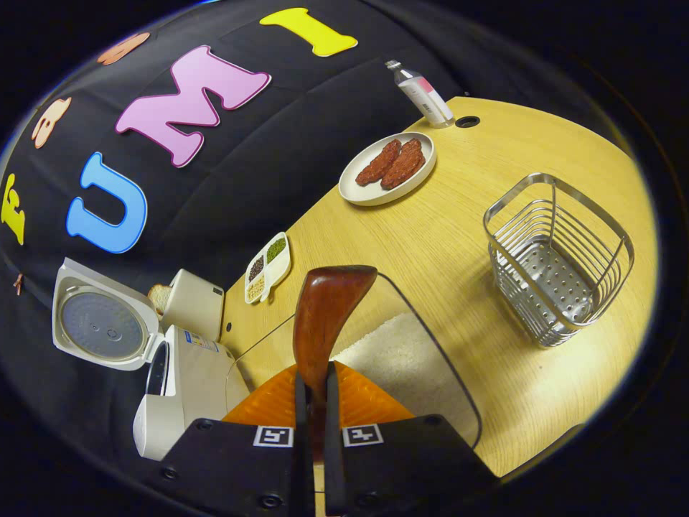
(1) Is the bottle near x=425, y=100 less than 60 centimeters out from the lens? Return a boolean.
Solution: True
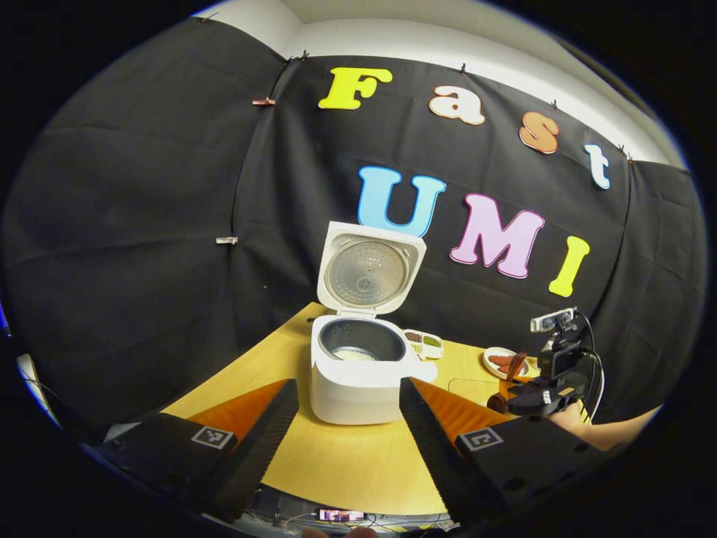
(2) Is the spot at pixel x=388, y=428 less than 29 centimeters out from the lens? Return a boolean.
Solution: False
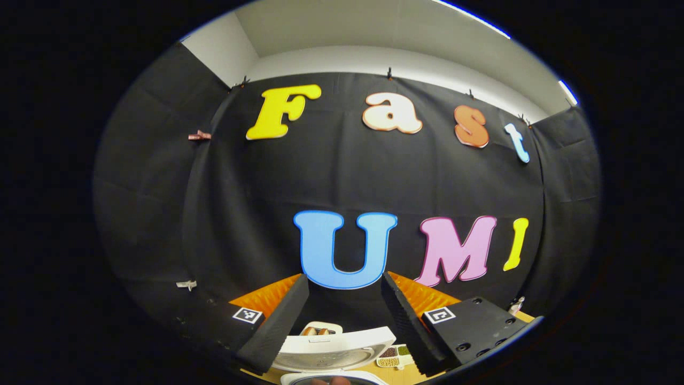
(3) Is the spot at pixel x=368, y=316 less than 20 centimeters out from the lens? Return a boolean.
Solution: False
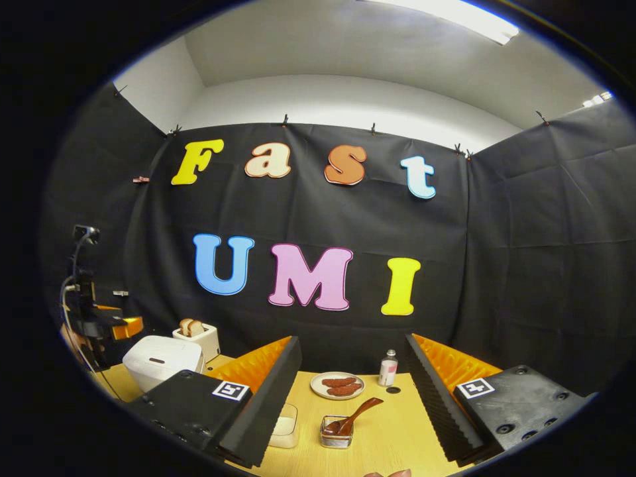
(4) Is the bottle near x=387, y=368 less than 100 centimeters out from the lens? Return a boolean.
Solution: True
